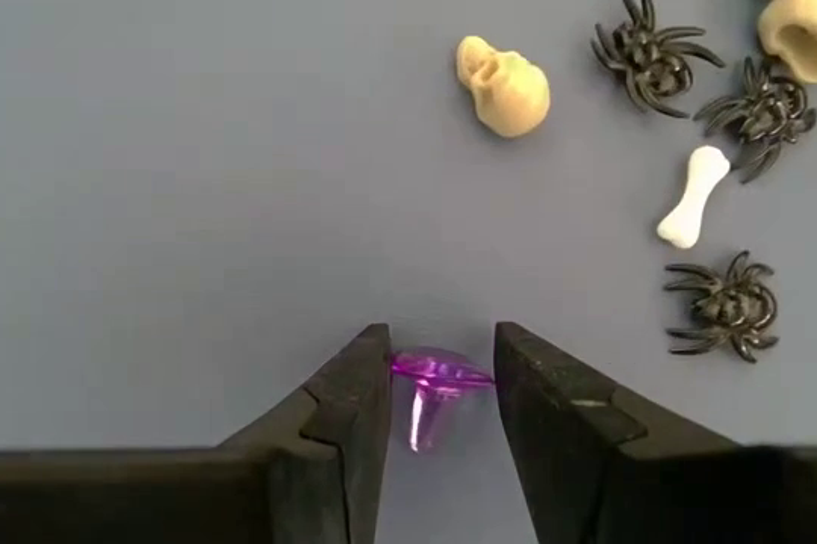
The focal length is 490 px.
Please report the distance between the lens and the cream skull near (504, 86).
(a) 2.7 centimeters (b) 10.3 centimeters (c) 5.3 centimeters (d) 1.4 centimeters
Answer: b
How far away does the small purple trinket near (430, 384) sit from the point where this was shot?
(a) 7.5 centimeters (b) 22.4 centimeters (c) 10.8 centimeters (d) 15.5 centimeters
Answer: c
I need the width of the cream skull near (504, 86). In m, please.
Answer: 0.015 meters
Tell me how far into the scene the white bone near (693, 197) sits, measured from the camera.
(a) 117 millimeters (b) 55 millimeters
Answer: a
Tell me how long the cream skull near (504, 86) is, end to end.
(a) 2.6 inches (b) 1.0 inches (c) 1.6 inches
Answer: b
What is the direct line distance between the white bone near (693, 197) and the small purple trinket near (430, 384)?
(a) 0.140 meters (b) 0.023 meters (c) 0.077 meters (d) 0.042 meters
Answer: c
